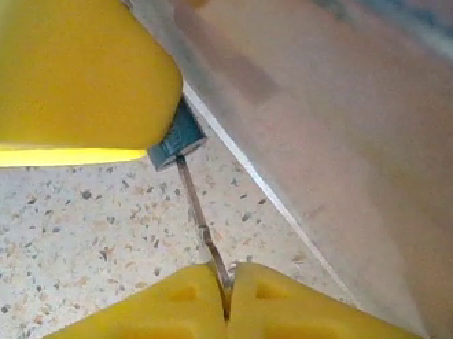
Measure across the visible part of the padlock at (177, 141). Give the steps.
Physical size ≈ 1.2 cm
Edges: (159, 169), (194, 116)
Size in the image = √((194 - 159)² + (169 - 116)²) = 64 px
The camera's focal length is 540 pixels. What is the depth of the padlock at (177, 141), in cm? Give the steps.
Distance = focal length · physical size / size in the image = 540 · 1.2 / 64 = 10.1 cm
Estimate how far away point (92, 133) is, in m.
0.084
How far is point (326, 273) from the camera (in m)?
0.158
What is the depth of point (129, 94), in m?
0.088
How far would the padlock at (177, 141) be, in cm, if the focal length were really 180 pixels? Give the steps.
Distance = focal length · physical size / size in the image = 180 · 1.2 / 64 = 3.4 cm
